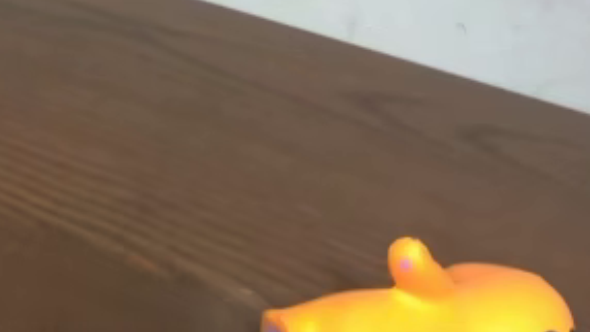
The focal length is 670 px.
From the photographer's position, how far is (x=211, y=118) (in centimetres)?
46.7

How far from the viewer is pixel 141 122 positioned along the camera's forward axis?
44.4cm

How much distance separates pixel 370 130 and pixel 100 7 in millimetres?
261

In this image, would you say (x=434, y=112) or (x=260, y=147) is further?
(x=434, y=112)

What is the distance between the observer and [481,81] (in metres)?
0.622

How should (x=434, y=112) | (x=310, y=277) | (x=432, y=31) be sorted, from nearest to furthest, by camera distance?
(x=310, y=277)
(x=434, y=112)
(x=432, y=31)

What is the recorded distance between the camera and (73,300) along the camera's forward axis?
12.13 inches

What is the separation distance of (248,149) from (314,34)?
0.713ft

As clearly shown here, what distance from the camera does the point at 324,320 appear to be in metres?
0.256

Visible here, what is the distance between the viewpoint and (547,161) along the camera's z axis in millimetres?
531

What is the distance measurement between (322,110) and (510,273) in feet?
0.790

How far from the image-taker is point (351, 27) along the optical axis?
62.0 centimetres

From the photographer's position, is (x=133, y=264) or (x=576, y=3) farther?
(x=576, y=3)

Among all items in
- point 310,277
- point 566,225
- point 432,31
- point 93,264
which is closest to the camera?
point 93,264

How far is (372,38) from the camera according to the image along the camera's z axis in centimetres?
62.1

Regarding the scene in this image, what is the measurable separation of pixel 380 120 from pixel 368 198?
10.5cm

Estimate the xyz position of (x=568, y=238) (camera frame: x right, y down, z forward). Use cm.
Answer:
(17.1, 4.6, 45.6)

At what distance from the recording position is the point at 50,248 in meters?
0.330

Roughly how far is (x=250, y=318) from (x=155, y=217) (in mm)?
83

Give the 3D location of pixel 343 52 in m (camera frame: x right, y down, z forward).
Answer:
(0.040, -0.101, 0.607)

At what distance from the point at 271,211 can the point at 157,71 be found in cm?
17.0

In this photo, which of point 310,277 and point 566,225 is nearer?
point 310,277

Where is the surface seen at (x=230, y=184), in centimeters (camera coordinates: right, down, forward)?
(-4.1, 1.1, 41.2)
